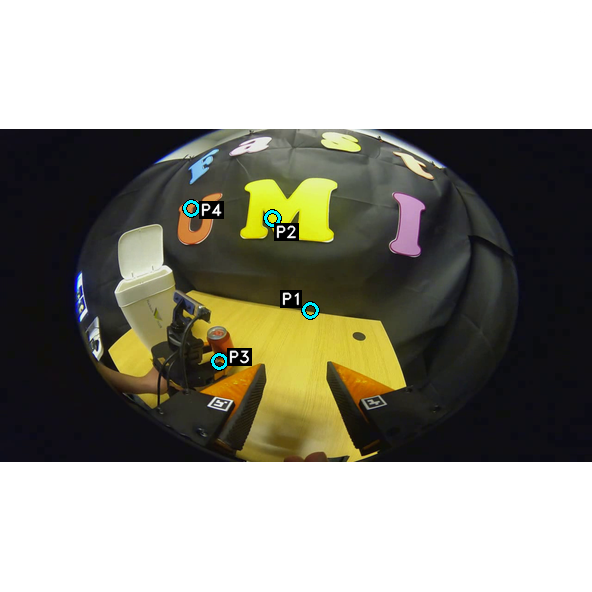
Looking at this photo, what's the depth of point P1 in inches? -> 26 in
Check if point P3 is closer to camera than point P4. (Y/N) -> Y
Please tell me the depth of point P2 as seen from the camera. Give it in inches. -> 18 in
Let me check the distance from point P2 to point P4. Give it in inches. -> 20 in
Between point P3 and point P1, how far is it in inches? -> 19 in
